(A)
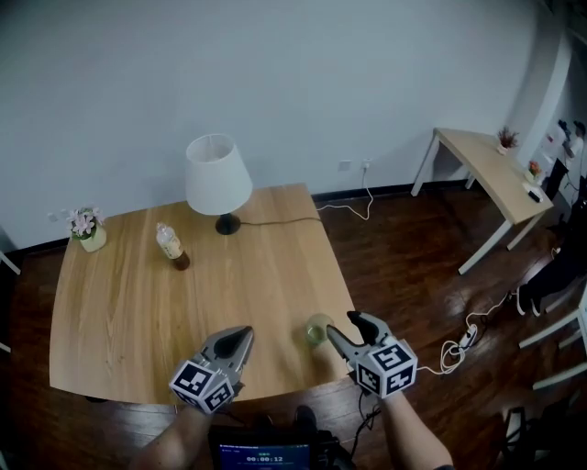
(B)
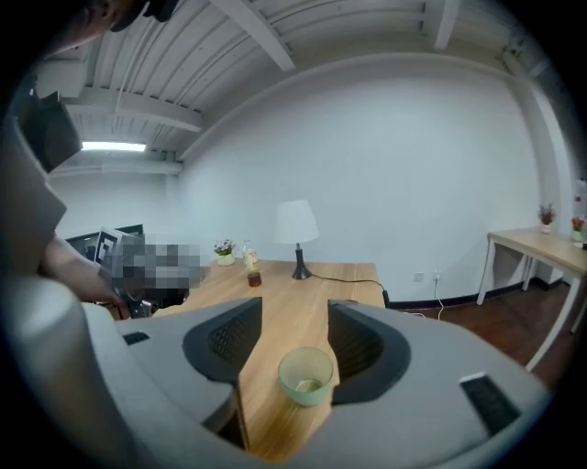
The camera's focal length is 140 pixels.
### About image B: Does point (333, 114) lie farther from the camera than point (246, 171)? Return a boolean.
false

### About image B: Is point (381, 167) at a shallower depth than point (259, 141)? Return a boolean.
true

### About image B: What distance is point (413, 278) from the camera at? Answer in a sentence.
The z-distance from the camera to point (413, 278) is 0.92 meters.

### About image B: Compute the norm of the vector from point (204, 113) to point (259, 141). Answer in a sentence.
In the real scene, point (204, 113) and point (259, 141) are separated by 1.30 meters, point to point.

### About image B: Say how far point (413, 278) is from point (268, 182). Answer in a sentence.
From point (413, 278) to point (268, 182) it is 1.61 meters.

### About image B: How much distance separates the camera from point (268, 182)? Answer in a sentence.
The estimated depth of point (268, 182) from the camera is 1.36 meters.

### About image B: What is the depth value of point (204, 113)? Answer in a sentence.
The distance from the camera to point (204, 113) is 1.50 meters.

